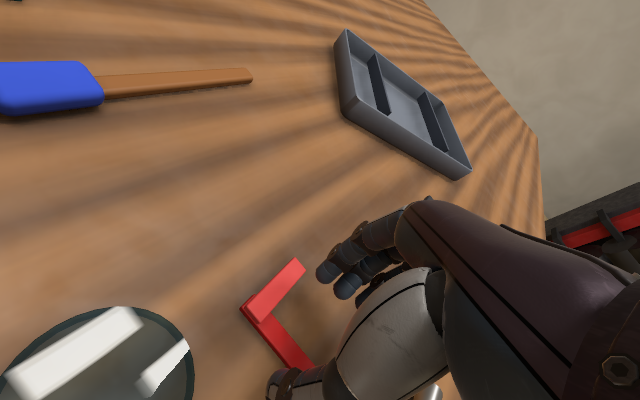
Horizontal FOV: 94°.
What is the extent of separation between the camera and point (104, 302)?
0.422 feet

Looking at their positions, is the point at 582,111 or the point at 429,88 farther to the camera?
the point at 582,111

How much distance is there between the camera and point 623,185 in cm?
325.6

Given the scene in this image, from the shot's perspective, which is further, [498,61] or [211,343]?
[498,61]

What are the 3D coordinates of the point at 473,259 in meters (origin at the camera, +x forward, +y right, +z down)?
(0.067, 0.034, 0.013)

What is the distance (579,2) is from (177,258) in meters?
4.270

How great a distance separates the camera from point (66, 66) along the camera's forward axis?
0.156 metres

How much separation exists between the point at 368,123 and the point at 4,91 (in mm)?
289

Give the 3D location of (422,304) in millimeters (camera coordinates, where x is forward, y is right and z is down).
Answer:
(70, 24, 24)

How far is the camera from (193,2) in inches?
10.96

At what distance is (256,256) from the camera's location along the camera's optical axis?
0.184 metres

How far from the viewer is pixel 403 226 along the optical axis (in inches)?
4.12

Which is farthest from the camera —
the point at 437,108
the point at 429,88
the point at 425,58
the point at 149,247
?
the point at 425,58

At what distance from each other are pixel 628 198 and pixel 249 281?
352.6 centimetres

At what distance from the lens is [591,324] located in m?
0.045

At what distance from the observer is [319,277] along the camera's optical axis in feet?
0.539

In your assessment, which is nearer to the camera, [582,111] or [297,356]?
[297,356]

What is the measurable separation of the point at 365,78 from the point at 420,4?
998 mm

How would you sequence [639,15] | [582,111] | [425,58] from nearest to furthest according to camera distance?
1. [425,58]
2. [639,15]
3. [582,111]

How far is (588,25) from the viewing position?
9.661 ft

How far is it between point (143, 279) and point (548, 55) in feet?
13.934

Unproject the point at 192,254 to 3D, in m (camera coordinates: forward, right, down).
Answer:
(0.161, -0.069, 0.029)

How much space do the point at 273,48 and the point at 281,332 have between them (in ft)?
0.938
